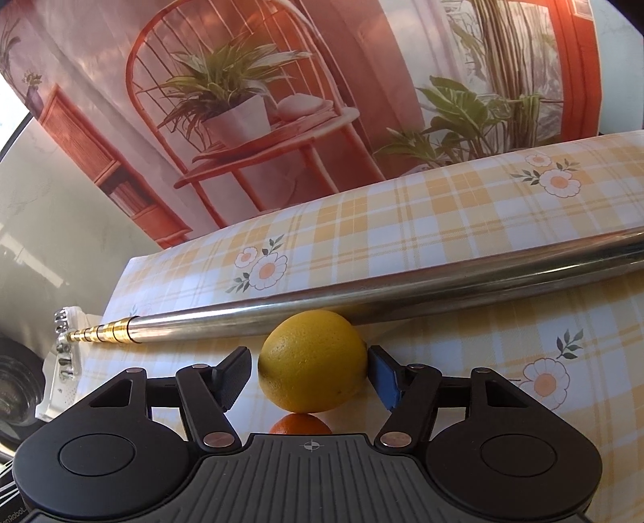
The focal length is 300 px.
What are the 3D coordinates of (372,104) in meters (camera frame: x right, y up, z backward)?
(0.112, 0.312, -0.458)

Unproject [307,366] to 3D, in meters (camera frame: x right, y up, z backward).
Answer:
(-0.001, -0.036, -0.124)

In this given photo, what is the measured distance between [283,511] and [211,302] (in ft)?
0.833

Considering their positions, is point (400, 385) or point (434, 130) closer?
point (400, 385)

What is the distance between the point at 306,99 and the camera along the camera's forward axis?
18.27 inches

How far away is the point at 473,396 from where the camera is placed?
0.069m

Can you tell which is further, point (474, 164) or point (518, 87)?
point (518, 87)

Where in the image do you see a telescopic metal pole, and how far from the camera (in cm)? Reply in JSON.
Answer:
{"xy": [362, 306], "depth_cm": 17.3}

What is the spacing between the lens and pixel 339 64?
40.1cm

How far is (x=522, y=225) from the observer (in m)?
0.171

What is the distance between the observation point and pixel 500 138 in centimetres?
42.2

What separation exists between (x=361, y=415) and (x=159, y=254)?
1.281ft

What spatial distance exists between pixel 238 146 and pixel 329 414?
0.557 m

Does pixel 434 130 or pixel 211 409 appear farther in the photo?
pixel 434 130

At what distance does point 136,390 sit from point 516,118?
0.602 metres

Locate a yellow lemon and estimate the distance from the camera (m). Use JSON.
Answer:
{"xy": [312, 360], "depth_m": 0.125}

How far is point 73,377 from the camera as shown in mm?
433

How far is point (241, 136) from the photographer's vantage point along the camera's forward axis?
543mm

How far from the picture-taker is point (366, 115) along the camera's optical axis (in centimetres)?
47.8
